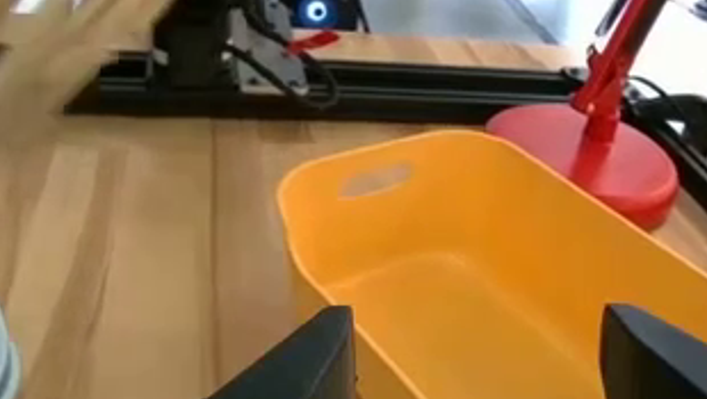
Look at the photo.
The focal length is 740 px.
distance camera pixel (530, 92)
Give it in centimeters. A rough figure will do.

~64 centimeters.

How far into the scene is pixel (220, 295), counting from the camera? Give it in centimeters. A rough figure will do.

~40 centimeters.

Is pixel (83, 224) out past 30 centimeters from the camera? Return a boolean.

True

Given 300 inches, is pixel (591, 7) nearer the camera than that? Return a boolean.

True

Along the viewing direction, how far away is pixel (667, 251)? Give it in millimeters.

~334 millimeters.

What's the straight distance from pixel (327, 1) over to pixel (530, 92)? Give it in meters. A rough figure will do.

~1.71 meters.

